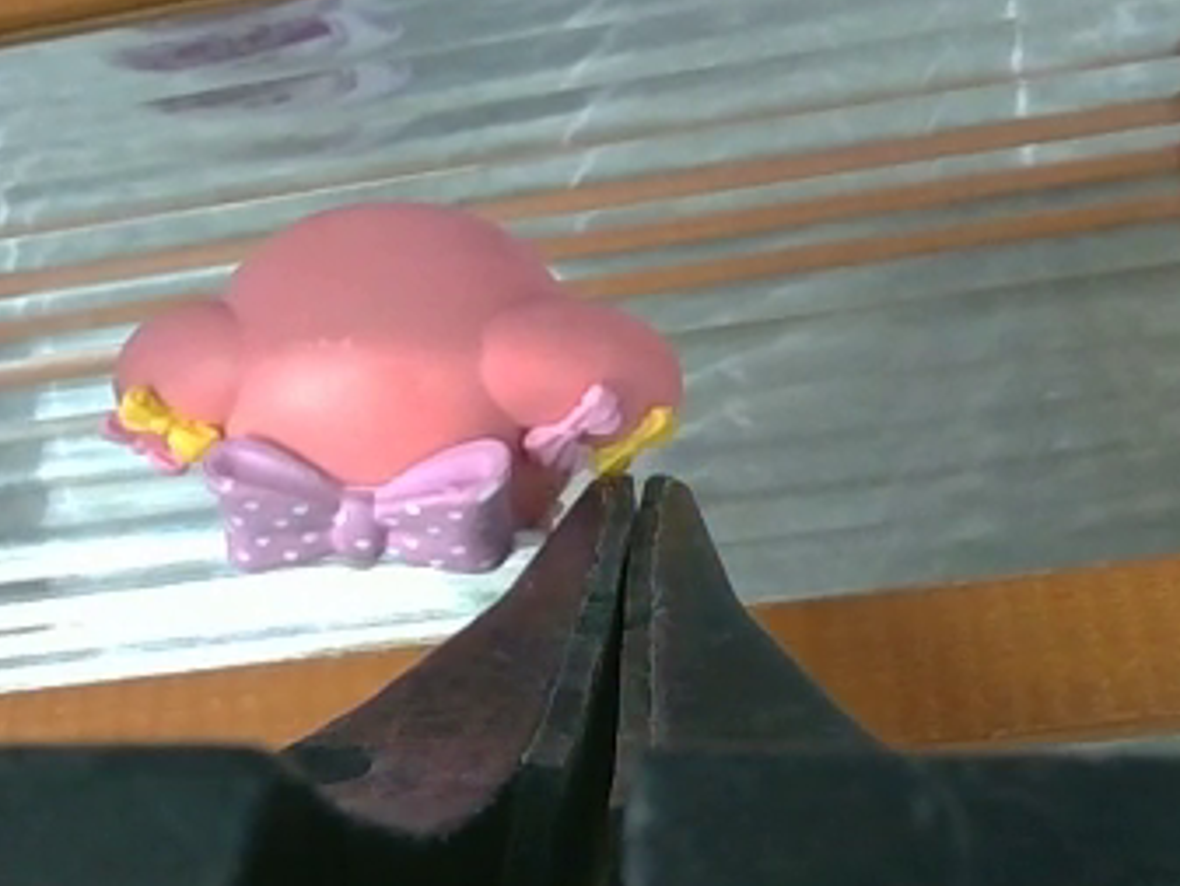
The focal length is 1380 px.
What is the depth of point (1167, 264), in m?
0.339
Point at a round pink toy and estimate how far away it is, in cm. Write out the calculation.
Position in the image: (390, 393)
Opposite edges: (226, 516), (547, 273)
Size in the image = √((547 − 226)² + (516 − 273)²) = 403 px
Actual size ≈ 4.1 cm
Distance = focal length × actual size / size in the image = 1380 × 4.1 / 403 = 14.0 cm
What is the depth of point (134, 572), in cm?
35.3
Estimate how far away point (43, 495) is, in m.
0.363
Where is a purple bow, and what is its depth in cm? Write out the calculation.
Position in the image: (435, 516)
Opposite edges: (222, 504), (509, 504)
Size in the image = 509 − 222 = 287 px
Actual size ≈ 2.9 cm
Distance = focal length × actual size / size in the image = 1380 × 2.9 / 287 = 13.9 cm
